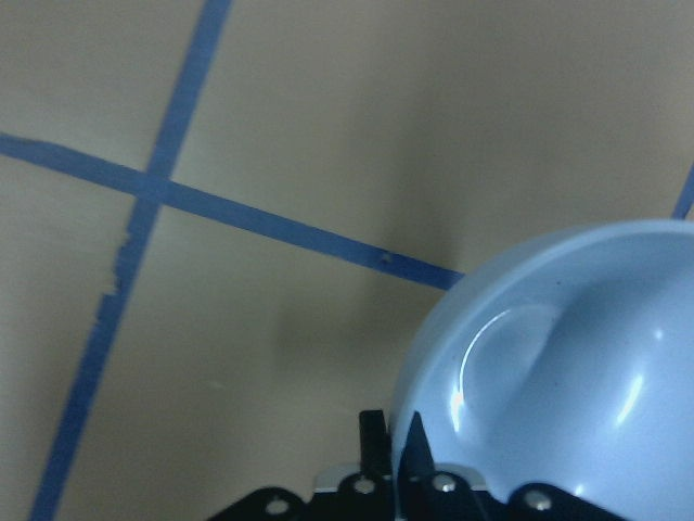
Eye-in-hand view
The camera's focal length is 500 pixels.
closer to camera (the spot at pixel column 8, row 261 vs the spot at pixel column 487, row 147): the spot at pixel column 8, row 261
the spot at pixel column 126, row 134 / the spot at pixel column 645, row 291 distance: 8.1 inches
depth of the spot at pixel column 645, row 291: 7.5 inches
